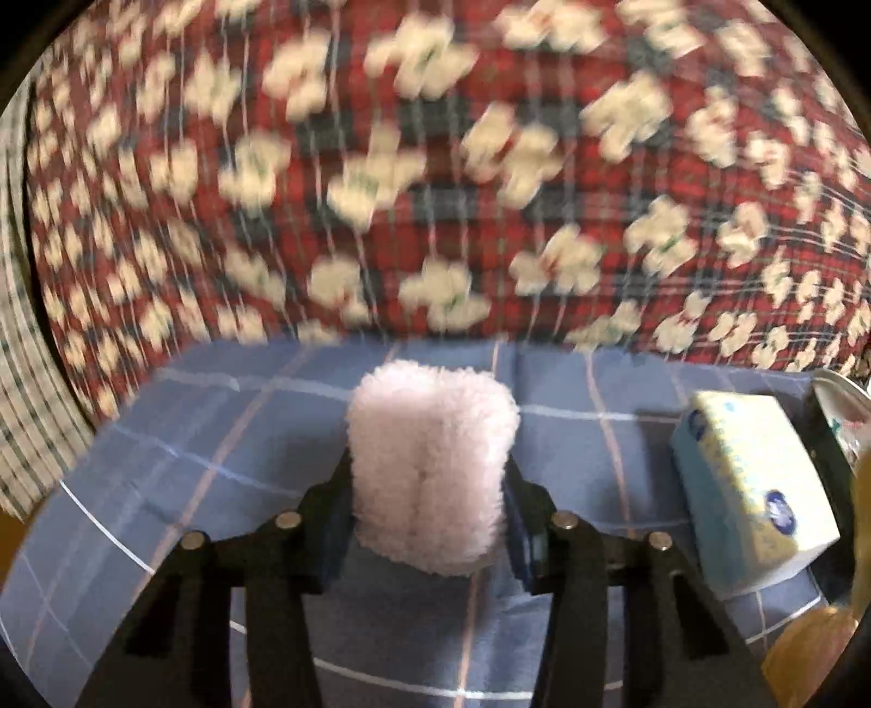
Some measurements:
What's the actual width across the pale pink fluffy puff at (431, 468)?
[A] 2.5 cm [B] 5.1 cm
B

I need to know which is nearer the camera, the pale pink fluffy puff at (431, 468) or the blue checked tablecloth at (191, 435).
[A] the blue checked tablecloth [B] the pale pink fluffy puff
B

